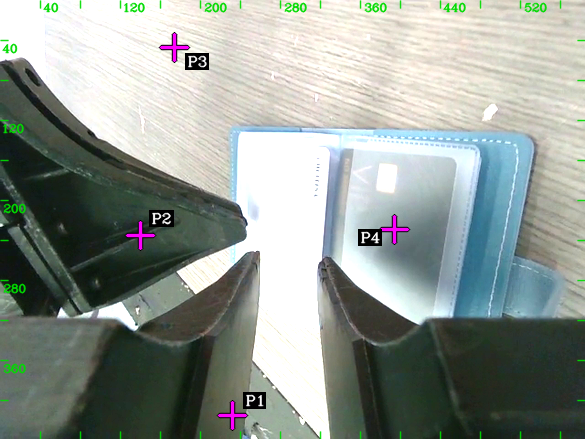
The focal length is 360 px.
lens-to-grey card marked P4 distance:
14.6cm.
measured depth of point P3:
25.9cm.
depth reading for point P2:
15.6cm.
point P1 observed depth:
8.4cm.
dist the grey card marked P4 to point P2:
10.8cm.
